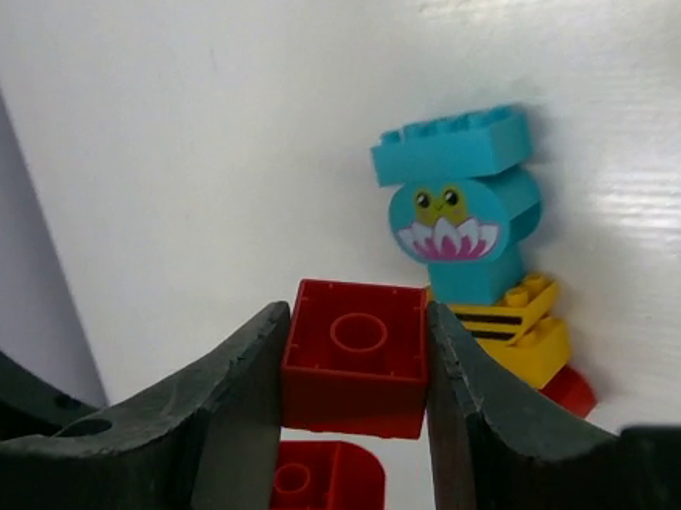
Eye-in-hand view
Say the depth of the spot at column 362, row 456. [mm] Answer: 221 millimetres.
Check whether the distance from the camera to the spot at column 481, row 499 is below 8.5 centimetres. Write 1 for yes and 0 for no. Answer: 1
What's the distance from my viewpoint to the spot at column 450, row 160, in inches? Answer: 9.7 inches.
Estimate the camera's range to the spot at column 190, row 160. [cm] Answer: 43.9 centimetres.
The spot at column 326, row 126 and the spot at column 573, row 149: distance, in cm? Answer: 14.0 centimetres.
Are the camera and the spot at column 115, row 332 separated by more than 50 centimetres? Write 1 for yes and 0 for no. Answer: 1
